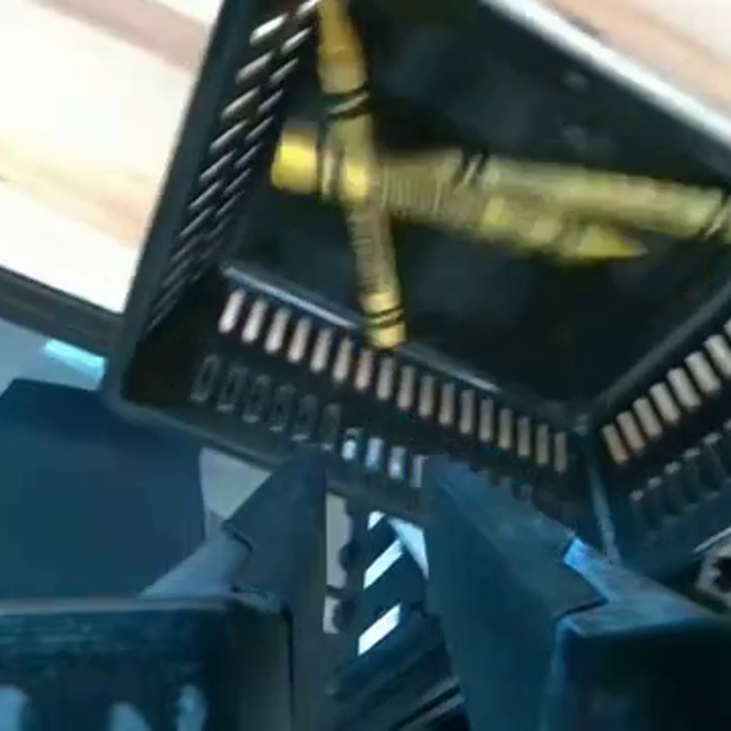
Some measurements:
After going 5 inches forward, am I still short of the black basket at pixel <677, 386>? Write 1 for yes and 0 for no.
0
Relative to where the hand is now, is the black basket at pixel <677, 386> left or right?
right
